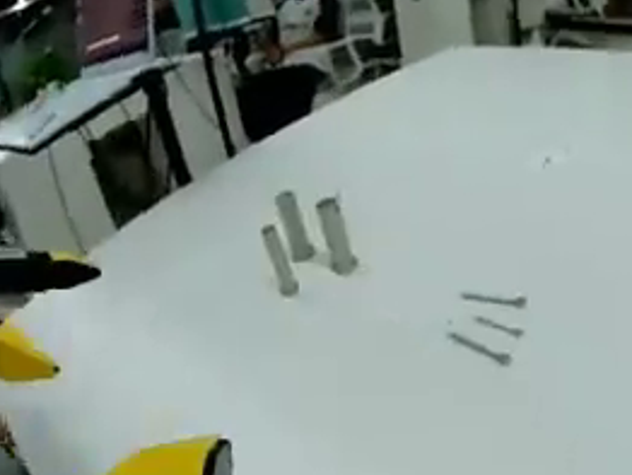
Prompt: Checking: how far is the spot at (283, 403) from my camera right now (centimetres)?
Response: approx. 33.9 cm

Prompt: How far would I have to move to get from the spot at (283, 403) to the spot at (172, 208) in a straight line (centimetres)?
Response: approx. 43.2 cm

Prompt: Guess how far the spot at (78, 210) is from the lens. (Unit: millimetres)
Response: approx. 2082 mm

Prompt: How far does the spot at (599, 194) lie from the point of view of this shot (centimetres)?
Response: approx. 44.3 cm

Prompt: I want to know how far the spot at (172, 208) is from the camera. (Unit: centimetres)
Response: approx. 70.3 cm

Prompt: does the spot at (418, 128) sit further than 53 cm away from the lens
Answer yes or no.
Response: yes

